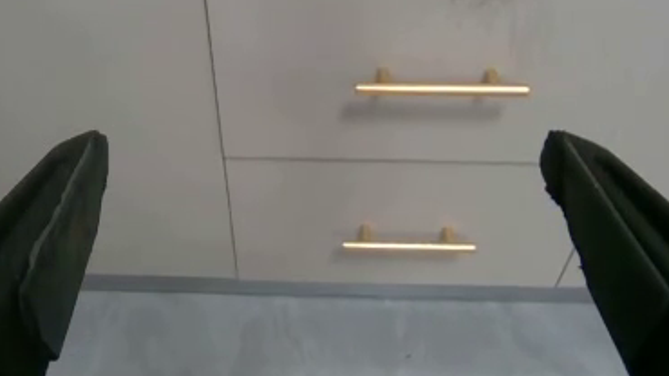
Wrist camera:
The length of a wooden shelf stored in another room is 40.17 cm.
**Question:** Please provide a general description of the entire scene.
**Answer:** The photo shows the pale front of a cabinet with two closed drawers, one above the other, each fitted with a horizontal gold-coloured bar handle. A grey surface lies along the bottom of the view. Two dark gripper fingers extend into the photo from the left and right edges.

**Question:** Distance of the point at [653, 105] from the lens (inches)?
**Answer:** 23.4

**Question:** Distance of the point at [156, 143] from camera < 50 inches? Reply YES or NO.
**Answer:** YES.

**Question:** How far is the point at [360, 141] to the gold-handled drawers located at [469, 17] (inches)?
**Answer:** 6.5

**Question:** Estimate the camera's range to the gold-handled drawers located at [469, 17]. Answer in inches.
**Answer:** 20.0

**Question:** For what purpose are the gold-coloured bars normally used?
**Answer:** Pulling the drawers open

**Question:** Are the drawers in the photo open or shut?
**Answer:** Fully shut

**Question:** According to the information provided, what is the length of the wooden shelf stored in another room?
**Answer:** The wooden shelf is 40.17 cm long.

